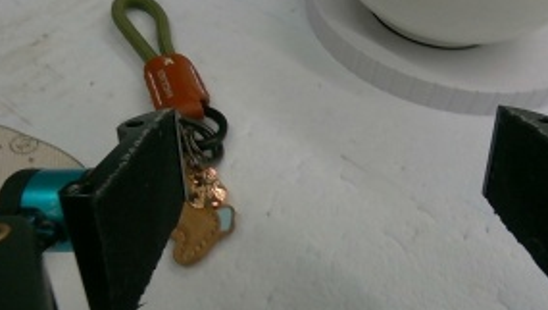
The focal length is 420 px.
Q1. Who's closer to the camera, the point at 83,79 or the point at 64,170?
1: the point at 64,170
2: the point at 83,79
A1. 1

Q2. The point at 6,168 and the point at 431,18: which one is nearer to the camera?
1: the point at 6,168
2: the point at 431,18
A2. 1

Q3. What's the depth of the point at 68,239 in this frame?
1: 23.6cm
2: 13.6cm
3: 4.6cm
4: 7.9cm
A3. 4

Q4. Estimate depth: the point at 47,212.
1: 8.0cm
2: 11.5cm
3: 16.5cm
A4. 1

